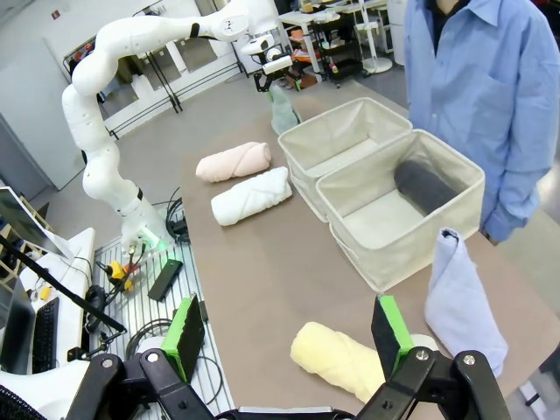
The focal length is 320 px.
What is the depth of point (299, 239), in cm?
73.4
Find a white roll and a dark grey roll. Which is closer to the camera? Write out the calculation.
White roll: at (259, 192), depth ≈ 79.2 cm
Dark grey roll: at (418, 184), depth ≈ 64.3 cm
Compare the depths: 64.3 < 79.2
Closer to the camera: dark grey roll
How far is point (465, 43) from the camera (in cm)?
46.4
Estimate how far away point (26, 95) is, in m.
2.946
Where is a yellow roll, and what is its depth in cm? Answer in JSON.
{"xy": [348, 365], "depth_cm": 43.9}
